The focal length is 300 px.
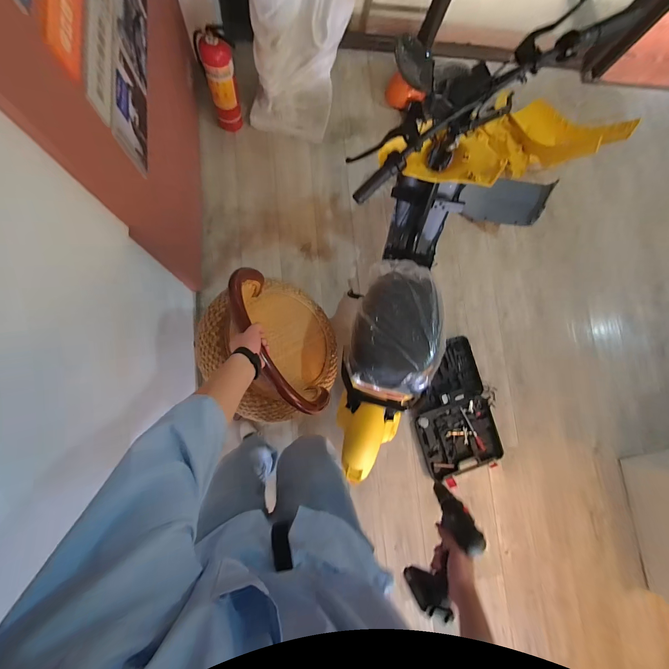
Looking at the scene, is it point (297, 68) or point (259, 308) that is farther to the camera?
point (297, 68)

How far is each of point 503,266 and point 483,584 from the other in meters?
1.71

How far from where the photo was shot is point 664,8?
1555 mm

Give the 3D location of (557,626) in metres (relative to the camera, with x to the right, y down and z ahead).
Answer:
(1.130, 1.480, 1.534)

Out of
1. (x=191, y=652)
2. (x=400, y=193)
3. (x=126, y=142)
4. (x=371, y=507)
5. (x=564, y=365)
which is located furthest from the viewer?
(x=564, y=365)

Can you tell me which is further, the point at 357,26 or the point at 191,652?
the point at 357,26

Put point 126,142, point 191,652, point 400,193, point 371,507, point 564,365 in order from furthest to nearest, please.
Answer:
point 564,365 > point 371,507 > point 400,193 > point 126,142 > point 191,652

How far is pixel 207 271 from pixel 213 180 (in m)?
0.46

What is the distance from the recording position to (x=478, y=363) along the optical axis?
1685 millimetres

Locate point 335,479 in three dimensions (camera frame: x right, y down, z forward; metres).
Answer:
(0.003, 0.343, 0.714)

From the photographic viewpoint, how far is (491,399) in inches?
64.33

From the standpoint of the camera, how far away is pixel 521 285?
1.81m

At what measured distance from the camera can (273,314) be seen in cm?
101.5

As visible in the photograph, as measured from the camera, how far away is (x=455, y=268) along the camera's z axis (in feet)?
5.67

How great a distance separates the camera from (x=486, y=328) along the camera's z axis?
5.674ft

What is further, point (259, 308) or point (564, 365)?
point (564, 365)

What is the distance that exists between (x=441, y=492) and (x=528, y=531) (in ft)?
4.28

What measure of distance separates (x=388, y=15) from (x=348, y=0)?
2.967 ft

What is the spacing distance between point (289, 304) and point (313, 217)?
2.548 feet

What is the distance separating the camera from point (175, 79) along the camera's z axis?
1.26 metres

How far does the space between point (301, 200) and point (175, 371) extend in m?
1.06

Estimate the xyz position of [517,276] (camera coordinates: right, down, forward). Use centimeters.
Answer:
(110.3, -35.1, 182.2)

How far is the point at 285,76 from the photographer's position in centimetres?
147.0
